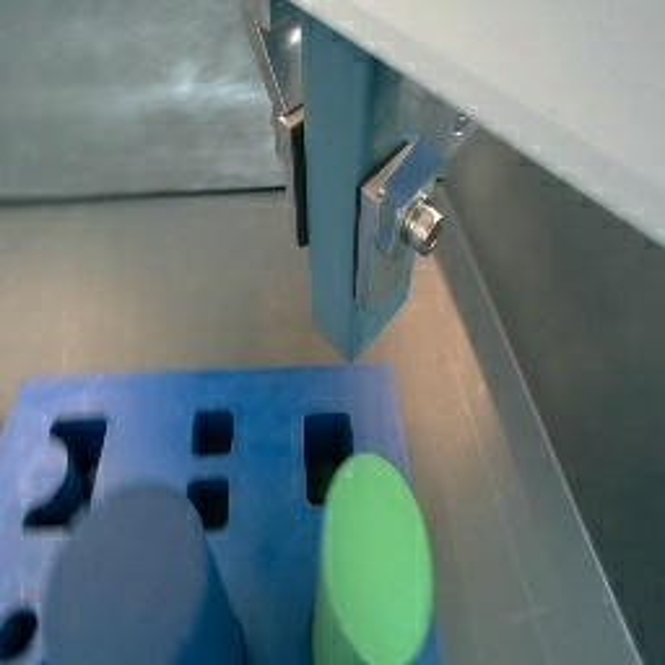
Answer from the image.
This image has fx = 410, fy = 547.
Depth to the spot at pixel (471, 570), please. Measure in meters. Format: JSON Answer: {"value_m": 0.254}
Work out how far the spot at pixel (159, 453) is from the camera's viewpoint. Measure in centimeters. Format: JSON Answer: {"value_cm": 22.7}
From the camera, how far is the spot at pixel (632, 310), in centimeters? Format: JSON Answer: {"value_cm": 25.3}
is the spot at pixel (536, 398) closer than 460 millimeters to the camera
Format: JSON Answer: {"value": true}
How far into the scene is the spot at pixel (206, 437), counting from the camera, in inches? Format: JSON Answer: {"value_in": 10.0}
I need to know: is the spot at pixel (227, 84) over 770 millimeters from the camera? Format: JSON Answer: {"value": false}
